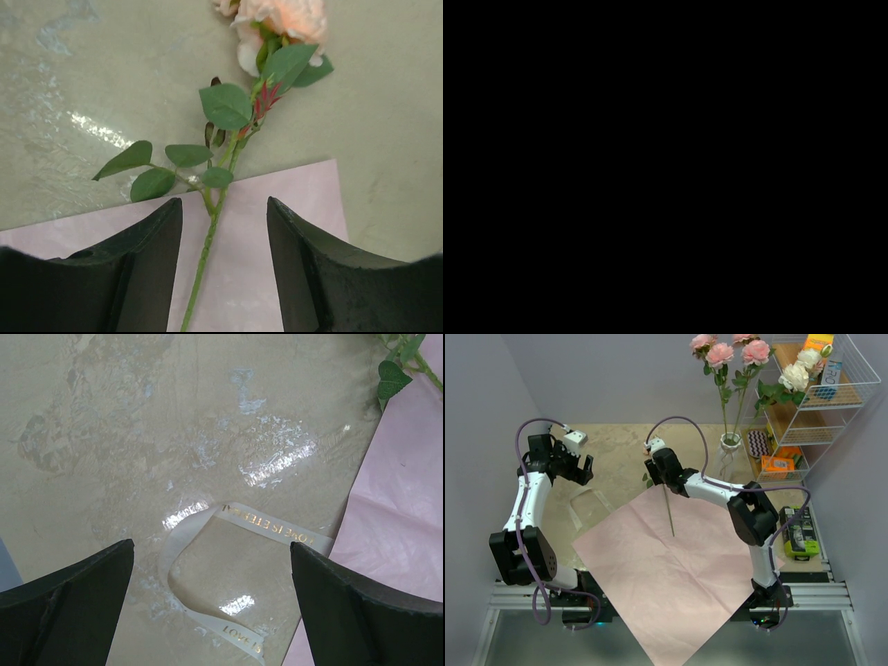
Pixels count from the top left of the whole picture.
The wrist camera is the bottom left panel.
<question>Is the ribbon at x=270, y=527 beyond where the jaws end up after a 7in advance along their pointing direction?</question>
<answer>No</answer>
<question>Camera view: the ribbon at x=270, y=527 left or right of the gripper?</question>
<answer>With the gripper as reference, the ribbon at x=270, y=527 sits to the right.</answer>
